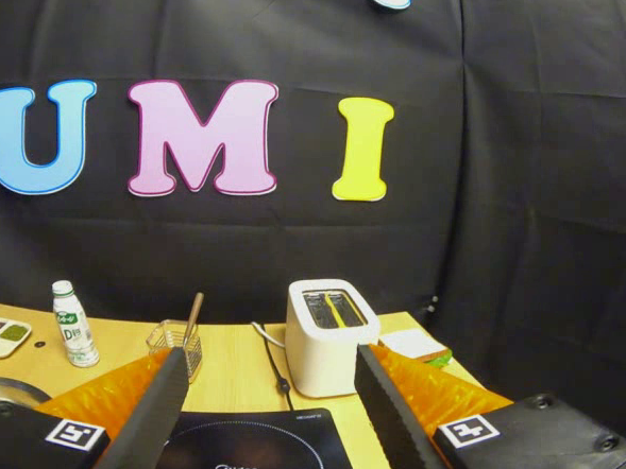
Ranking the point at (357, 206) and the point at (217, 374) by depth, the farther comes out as the point at (357, 206).
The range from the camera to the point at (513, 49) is 30.7 inches.
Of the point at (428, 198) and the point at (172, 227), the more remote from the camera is the point at (428, 198).
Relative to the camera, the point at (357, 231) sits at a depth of 38.2 inches.
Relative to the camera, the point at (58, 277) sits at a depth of 29.0 inches.
